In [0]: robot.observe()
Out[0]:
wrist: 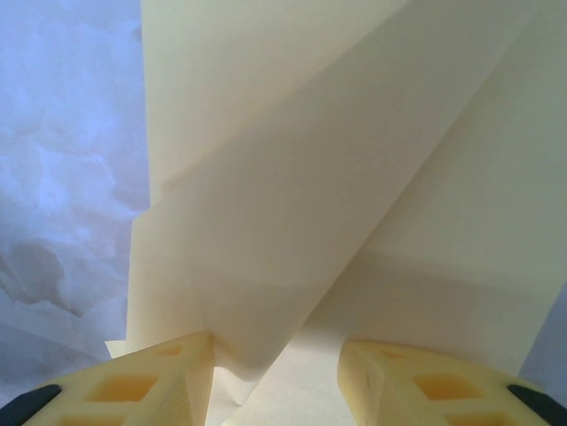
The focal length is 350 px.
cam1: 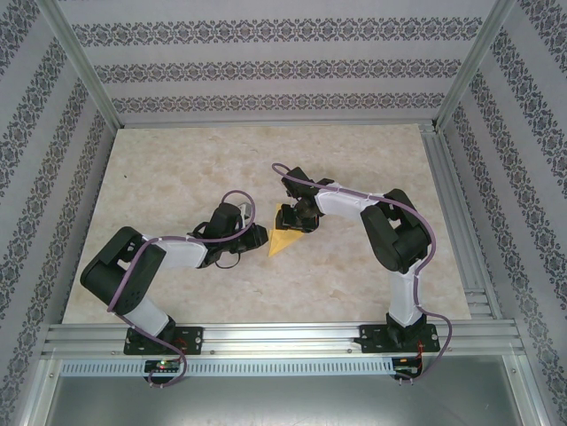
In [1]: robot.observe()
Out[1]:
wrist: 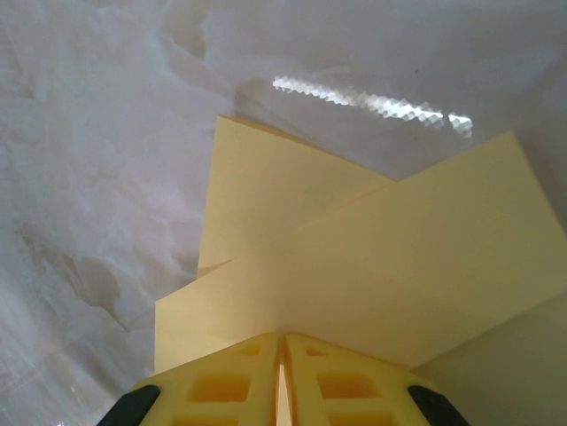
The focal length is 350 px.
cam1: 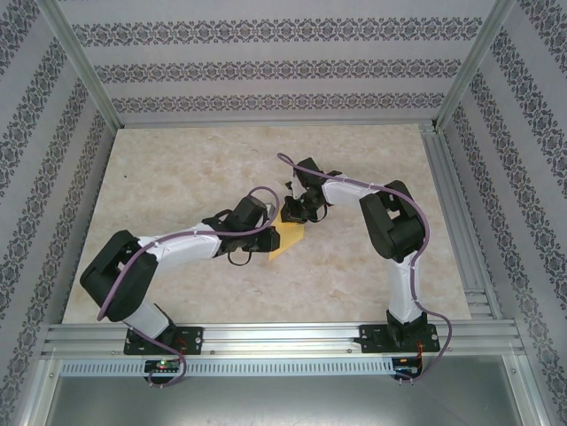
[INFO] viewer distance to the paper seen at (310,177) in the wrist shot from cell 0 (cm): 7
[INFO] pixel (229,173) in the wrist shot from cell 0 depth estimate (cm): 8
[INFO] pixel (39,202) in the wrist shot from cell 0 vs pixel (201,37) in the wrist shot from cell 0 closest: pixel (201,37) in the wrist shot from cell 0
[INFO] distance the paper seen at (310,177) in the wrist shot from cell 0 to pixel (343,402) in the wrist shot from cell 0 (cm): 6
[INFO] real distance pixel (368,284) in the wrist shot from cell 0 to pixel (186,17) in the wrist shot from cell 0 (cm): 7
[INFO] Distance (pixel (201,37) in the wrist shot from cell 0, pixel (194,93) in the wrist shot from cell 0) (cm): 1
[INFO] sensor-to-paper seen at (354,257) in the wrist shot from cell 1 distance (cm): 7
